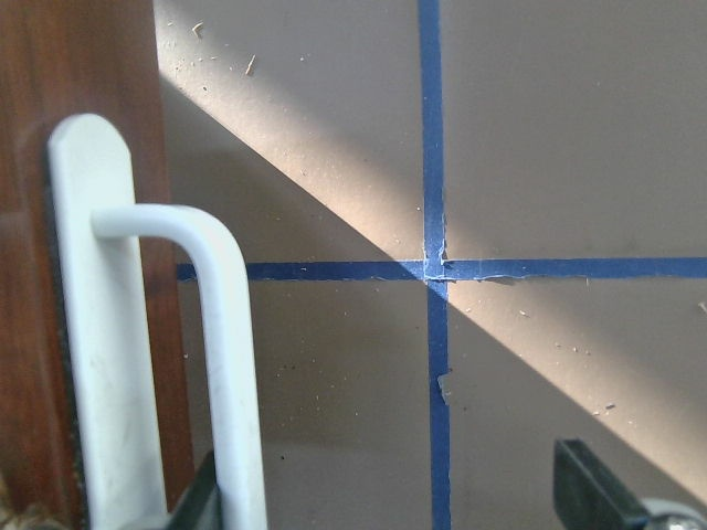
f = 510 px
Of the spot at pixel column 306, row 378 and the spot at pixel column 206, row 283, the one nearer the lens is the spot at pixel column 206, row 283.
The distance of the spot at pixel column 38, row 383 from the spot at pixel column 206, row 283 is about 4 centimetres.
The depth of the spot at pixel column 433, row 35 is 25 centimetres.
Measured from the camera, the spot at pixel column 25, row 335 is 11 centimetres away.
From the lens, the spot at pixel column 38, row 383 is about 12 centimetres away.
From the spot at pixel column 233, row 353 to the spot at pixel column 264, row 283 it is 16 centimetres.
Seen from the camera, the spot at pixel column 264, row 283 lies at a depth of 27 centimetres.
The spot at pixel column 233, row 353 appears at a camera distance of 12 centimetres.
